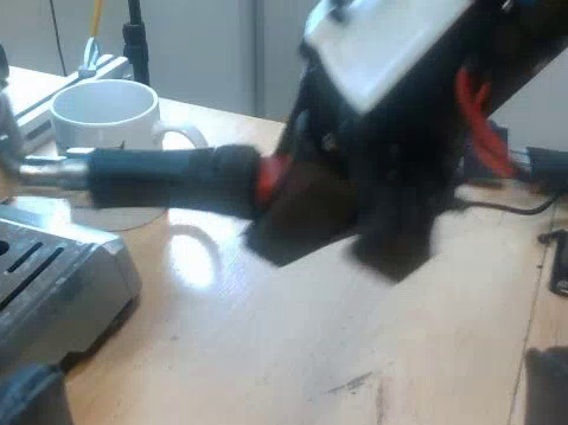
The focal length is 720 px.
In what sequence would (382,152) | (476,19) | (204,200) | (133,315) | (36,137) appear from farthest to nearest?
(36,137), (133,315), (204,200), (382,152), (476,19)

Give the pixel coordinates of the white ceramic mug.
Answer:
(103,118)

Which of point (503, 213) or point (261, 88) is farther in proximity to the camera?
point (261, 88)

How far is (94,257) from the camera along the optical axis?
44.8 centimetres

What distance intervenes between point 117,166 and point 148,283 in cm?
22.0

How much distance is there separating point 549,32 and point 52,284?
31.0 centimetres

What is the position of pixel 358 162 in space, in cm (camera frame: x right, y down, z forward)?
(2.5, -1.7, 24.6)

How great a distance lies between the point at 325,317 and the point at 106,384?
0.493ft

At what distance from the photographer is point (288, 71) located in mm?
1435

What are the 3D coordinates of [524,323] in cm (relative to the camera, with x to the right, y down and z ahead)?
(16.2, 7.5, 48.6)

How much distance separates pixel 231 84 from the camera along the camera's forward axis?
1.50 metres

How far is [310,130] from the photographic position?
0.26 m

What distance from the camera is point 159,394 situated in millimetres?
427

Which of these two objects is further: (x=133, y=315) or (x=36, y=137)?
(x=36, y=137)

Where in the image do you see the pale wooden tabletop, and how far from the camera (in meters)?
(359,343), 0.467 meters

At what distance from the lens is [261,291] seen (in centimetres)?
50.9

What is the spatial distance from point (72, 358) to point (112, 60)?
1.378 feet

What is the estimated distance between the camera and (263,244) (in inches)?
11.43

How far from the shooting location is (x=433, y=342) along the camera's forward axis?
1.539 feet
